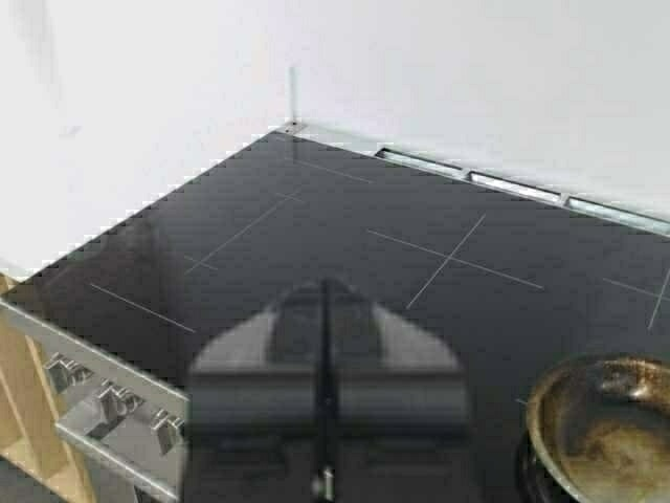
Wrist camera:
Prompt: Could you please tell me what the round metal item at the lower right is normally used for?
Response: Frying or cooking food

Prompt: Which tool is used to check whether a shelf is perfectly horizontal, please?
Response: A spirit level

Prompt: The pan at <602, 424> is how far from the camera? No need to be exact.
Response: I'd estimate 24 inches.

Prompt: By what amount is the spot at <225, 69> deeper than the spot at <224, 188>? No need to be exact.
Response: Around 7 inches deeper.

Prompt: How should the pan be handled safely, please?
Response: Check that it isn't hot before touching it, then lift it steadily and keep it level.

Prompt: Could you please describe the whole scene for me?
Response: A black, glossy cooktop with thin light lines marked on it stands against a pale wall, with metal knobs along its front edge. A worn, brownish pan is at the lower right. A dark gripper is blurred in the foreground.

Prompt: ok so the spot at <96, 343> and the spot at <331, 123>, which one is further away from the camera in this shot
Response: The spot at <331, 123> is further away.

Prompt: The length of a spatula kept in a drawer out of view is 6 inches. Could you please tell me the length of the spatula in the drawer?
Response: The spatula in the drawer is 6 inches long.

